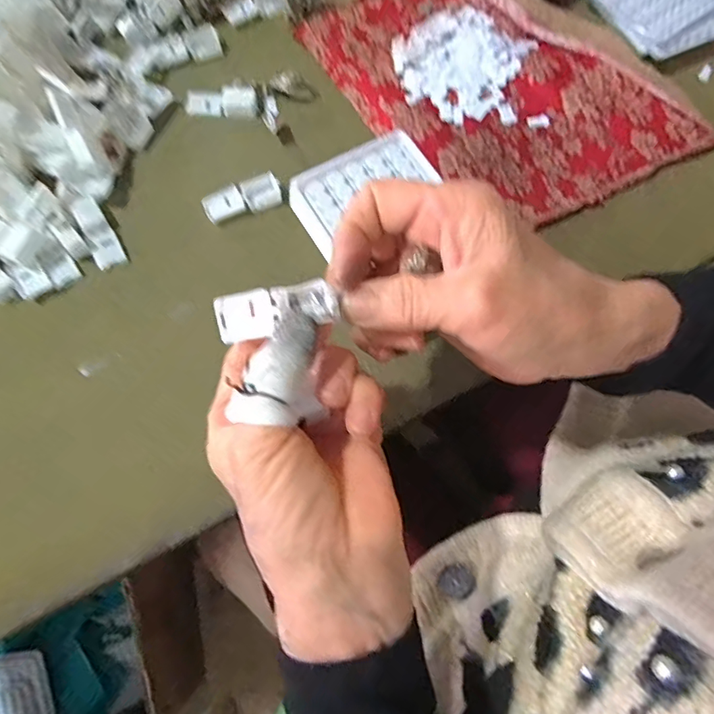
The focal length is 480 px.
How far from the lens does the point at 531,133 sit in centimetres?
38.5

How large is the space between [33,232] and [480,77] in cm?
35.8

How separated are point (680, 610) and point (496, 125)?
0.35 m

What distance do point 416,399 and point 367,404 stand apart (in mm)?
122

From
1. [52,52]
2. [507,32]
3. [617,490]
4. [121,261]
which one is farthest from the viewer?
[507,32]

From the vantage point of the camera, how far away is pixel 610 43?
40.6 centimetres

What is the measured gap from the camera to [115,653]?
76.2 centimetres

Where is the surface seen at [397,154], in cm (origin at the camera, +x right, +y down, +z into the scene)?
(2.9, -14.6, 35.0)

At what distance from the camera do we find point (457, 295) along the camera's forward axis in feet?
0.59

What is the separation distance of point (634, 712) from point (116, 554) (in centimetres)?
25.9

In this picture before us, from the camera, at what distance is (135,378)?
31.8 cm

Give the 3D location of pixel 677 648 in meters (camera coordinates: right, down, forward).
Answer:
(0.110, 0.100, 0.166)

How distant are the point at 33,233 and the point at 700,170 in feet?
1.64

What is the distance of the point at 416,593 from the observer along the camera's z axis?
1.031ft

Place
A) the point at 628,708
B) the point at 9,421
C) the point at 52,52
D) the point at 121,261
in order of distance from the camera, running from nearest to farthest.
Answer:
the point at 628,708
the point at 9,421
the point at 121,261
the point at 52,52

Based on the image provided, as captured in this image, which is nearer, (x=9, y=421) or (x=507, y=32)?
(x=9, y=421)

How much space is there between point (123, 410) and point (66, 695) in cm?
69.3

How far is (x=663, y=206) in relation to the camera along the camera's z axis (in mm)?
385

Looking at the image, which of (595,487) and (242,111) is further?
(242,111)

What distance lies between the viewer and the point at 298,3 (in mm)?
409

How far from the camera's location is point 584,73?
1.302ft

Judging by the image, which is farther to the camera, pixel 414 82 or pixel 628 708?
pixel 414 82

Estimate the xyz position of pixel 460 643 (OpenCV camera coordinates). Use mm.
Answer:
(66, 181, 307)
